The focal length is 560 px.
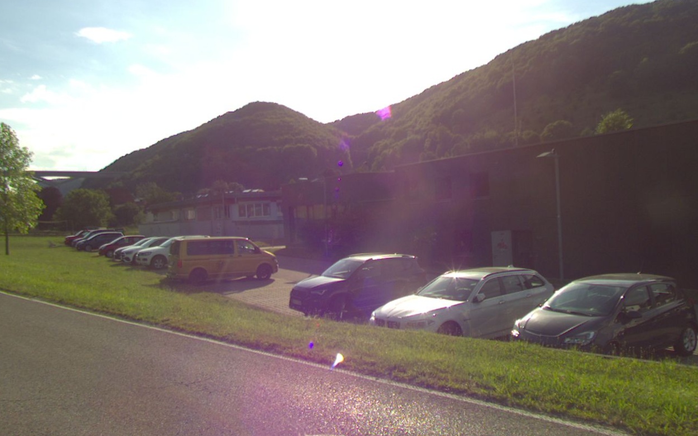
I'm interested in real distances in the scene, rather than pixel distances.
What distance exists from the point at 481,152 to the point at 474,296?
1651 cm

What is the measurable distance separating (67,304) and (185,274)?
1247 cm

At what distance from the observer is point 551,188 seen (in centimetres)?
2370

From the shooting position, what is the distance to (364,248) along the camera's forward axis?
32261mm

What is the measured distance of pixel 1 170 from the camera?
33500mm

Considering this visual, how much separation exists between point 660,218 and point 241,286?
16147 millimetres

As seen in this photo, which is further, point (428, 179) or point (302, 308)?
point (428, 179)

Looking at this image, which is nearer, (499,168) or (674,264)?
(674,264)

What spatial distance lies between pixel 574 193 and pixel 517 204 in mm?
2897

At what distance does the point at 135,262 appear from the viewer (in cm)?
3074

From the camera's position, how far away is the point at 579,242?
22.9 m

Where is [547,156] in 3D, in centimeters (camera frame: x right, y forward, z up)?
(709, 2024, 216)

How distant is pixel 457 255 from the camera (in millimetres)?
28732

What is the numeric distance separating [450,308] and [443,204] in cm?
1852

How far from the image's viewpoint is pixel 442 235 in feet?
96.7

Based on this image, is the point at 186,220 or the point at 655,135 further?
the point at 186,220

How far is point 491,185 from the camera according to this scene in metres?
26.5

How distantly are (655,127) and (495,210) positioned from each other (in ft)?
25.7

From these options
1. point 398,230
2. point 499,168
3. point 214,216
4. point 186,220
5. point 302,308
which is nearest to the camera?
point 302,308

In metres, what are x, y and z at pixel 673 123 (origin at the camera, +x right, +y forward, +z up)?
(11.17, 19.64, 3.17)

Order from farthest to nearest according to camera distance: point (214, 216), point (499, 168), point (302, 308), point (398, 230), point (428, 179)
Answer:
point (214, 216)
point (398, 230)
point (428, 179)
point (499, 168)
point (302, 308)

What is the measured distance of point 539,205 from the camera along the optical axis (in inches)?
959

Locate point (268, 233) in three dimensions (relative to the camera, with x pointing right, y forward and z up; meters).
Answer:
(-7.97, 54.78, -1.43)
